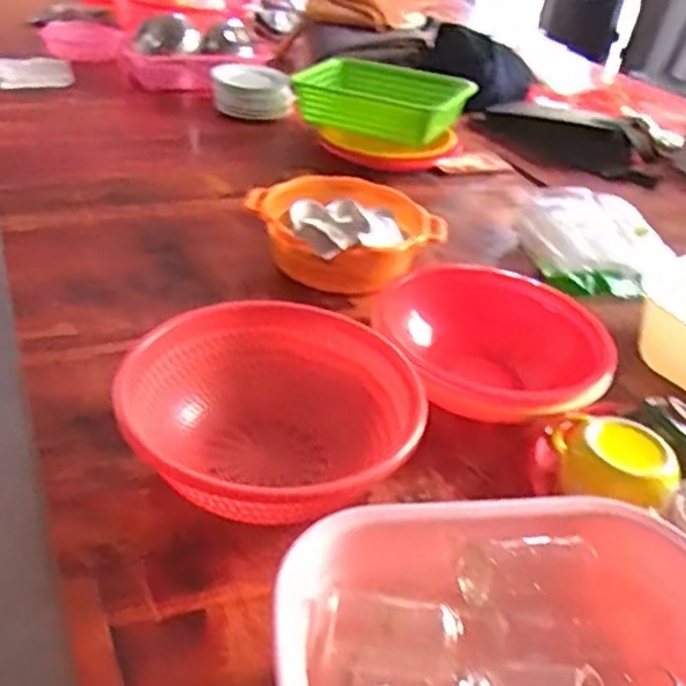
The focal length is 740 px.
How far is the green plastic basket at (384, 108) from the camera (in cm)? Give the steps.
Endpoints: (289, 81), (461, 113)
Actual size ≈ 33.2 cm
Size in the image = √((461 − 289)² + (113 − 81)²) = 175 px
Distance = focal length × actual size ÷ size in the image = 740 × 33.2 ÷ 175 = 140.4 cm
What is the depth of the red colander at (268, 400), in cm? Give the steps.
Endpoints: (113, 413), (427, 413)
Actual size ≈ 28.5 cm
Size in the image = 427 − 113 = 314 px
Distance = focal length × actual size ÷ size in the image = 740 × 28.5 ÷ 314 = 67.2 cm
